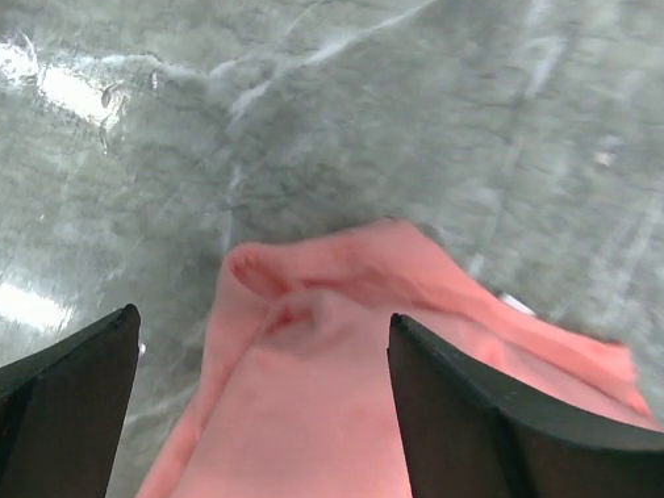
Input: What's the horizontal offset of the cloth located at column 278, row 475 from the tool tip in this view?
Output: Right 0.4 centimetres
